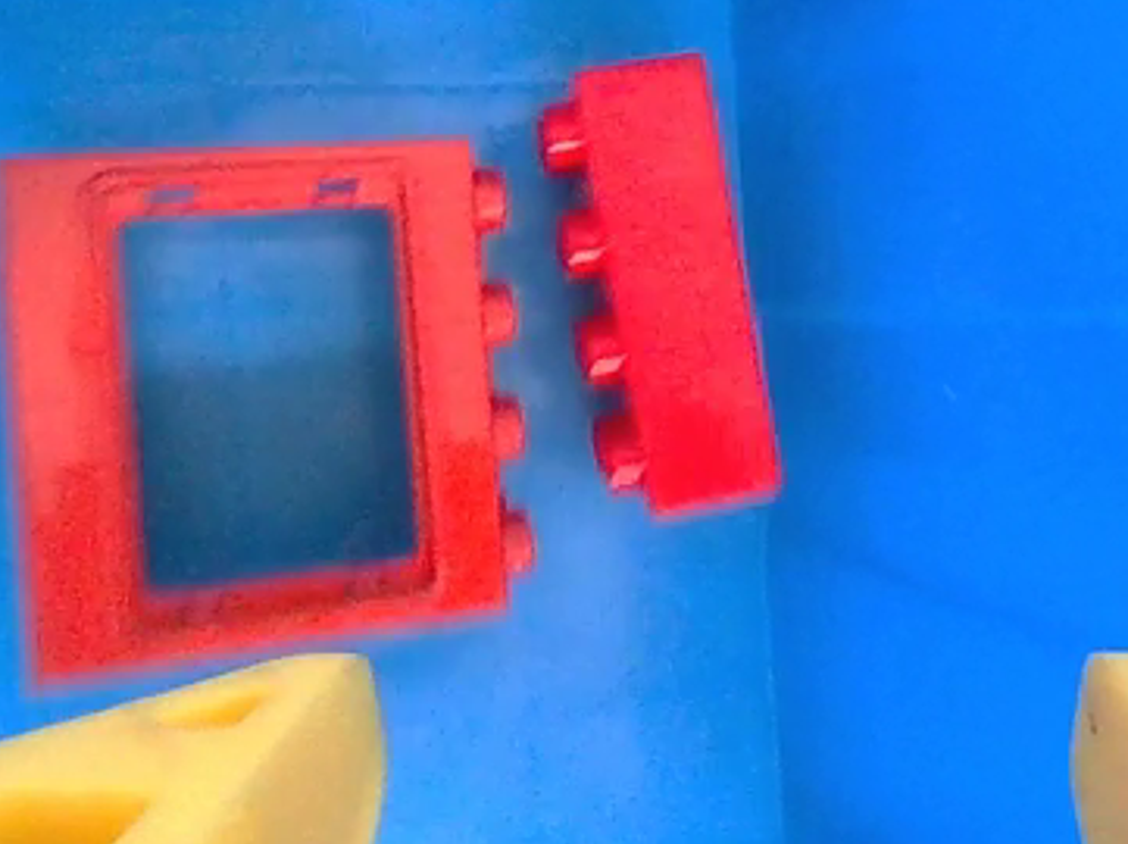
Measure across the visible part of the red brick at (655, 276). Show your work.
Physical span ≈ 6.5 cm
Endpoints: (617, 63), (699, 512)
Apparent span = sqrt((699 - 617)^2 + (512 - 63)^2) = 456 px
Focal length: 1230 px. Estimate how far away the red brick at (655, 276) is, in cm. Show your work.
Distance = focal length * physical span / apparent span = 1230 * 6.5 / 456 = 17.5 cm
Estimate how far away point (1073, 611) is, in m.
0.135
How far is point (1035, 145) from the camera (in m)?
0.135
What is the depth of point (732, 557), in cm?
20.7
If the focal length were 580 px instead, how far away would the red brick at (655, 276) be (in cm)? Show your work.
Distance = focal length * physical span / apparent span = 580 * 6.5 / 456 = 8.3 cm
